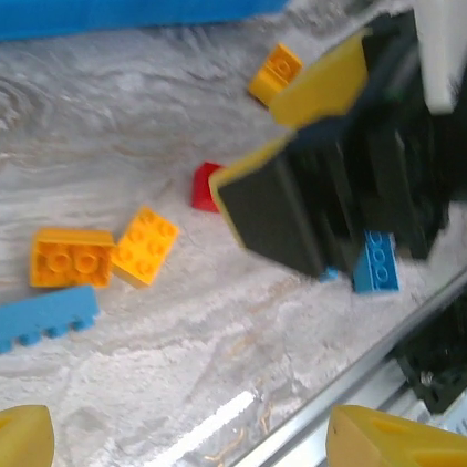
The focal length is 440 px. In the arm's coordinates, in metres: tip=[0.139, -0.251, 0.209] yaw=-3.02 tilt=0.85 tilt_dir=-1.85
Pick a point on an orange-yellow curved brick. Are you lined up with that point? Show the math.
Orange-yellow curved brick: pixel (145, 246)
Spot straight below the gripper: (61, 415)
Gap right in the image: about 0.042 m
Gap up in the image: about 0.108 m
Image right, in the arm's axes = (cos(yaw), sin(yaw)) = (cos(-3.02), sin(-3.02)) = (-0.993, -0.121)
Image up, in the arm's axes = (-sin(yaw), cos(yaw)) = (0.121, -0.993)
Move = gap right * image right + gap up * image up = 0.042 * (-0.993, -0.121) + 0.108 * (0.121, -0.993) = (-0.029, -0.112) m
Target = tip + move = (0.139, -0.251) + (-0.029, -0.112) = (0.110, -0.363) m
Length of the move = sqrt((-0.029)^2 + (-0.112)^2) = 0.116 m
Lined up (within 0.02 m)? 0.116 >= 0.02, so no
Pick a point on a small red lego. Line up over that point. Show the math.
Small red lego: pixel (201, 201)
Spot straight below the gripper: (61, 415)
Gap right in the image: about 0.086 m
Gap up in the image: about 0.150 m
Image right, in the arm's axes = (cos(yaw), sin(yaw)) = (cos(-3.02), sin(-3.02)) = (-0.993, -0.121)
Image up, in the arm's axes = (-sin(yaw), cos(yaw)) = (0.121, -0.993)
Move = gap right * image right + gap up * image up = 0.086 * (-0.993, -0.121) + 0.150 * (0.121, -0.993) = (-0.067, -0.159) m
Target = tip + move = (0.139, -0.251) + (-0.067, -0.159) = (0.072, -0.410) m
Length of the move = sqrt((-0.067)^2 + (-0.159)^2) = 0.173 m
Already lined up (within 0.02 m)? 0.173 >= 0.02, so no
